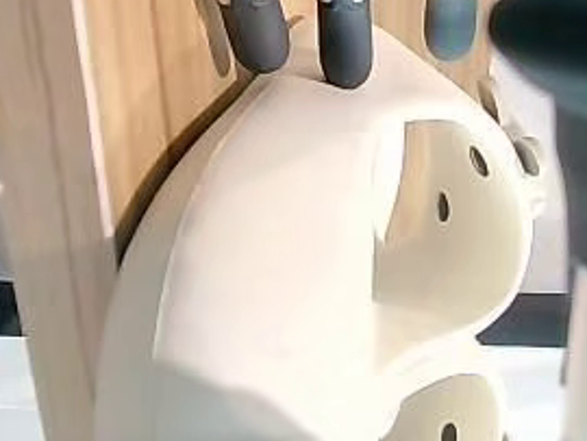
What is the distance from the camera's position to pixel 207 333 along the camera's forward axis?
97mm

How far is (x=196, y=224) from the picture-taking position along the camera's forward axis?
100 mm

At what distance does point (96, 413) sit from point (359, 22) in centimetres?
8.0

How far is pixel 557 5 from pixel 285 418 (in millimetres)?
73

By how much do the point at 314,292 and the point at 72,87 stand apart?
45mm

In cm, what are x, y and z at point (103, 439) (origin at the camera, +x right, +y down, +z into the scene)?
(-2.8, 3.2, 10.2)

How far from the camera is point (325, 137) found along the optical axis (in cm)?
11.6

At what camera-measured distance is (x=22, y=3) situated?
3.14 inches

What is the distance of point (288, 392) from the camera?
0.328ft

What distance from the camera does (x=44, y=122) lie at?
0.086 metres

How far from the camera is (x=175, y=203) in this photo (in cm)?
10.3

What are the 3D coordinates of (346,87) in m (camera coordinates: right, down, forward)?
(0.011, -0.026, 0.127)

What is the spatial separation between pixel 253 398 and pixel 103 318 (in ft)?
0.091

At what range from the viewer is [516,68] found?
58 millimetres

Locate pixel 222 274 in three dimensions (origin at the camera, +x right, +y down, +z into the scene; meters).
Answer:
(-0.010, 0.008, 0.099)

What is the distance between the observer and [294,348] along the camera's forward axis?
0.331ft
